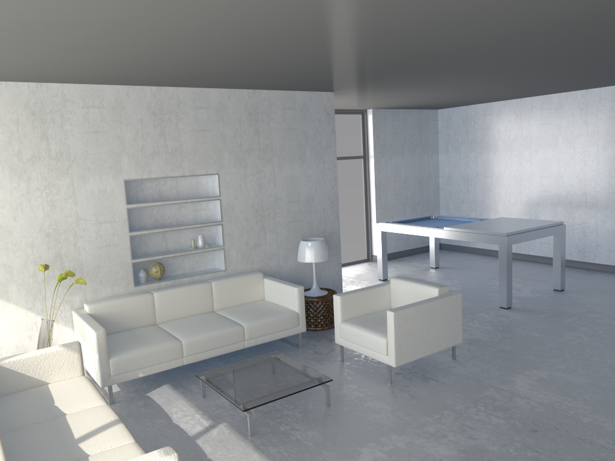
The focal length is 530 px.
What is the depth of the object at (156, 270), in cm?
511.5
